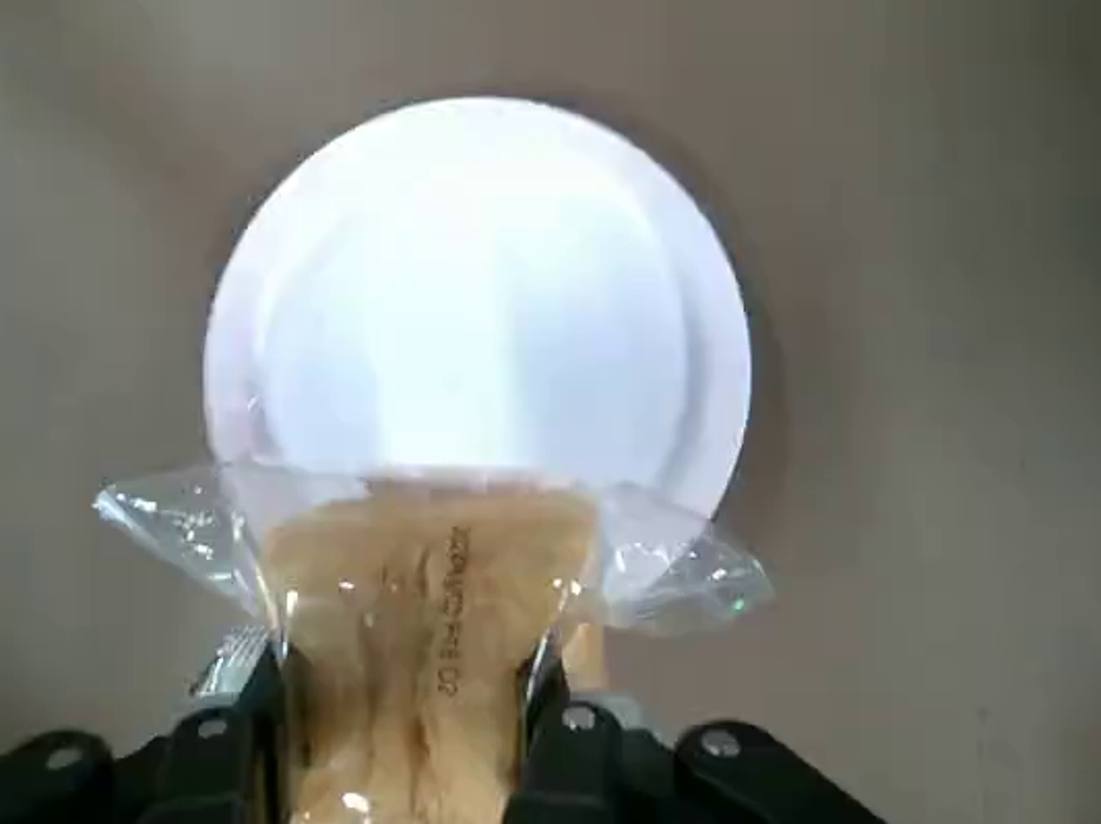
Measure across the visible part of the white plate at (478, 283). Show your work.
True size ≈ 17.9 cm
Edges: (229, 263), (744, 322)
Size in the image = √((744 - 229)² + (322 - 263)²) = 518 px
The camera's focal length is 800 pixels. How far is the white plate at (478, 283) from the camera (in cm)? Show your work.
Depth = focal length · true size / size in the image = 800 · 17.9 / 518 = 27.6 cm
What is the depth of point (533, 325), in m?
0.277
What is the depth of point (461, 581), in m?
0.137
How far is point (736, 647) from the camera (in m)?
0.265
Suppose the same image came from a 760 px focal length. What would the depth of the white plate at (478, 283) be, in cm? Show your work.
Depth = focal length · true size / size in the image = 760 · 17.9 / 518 = 26.3 cm
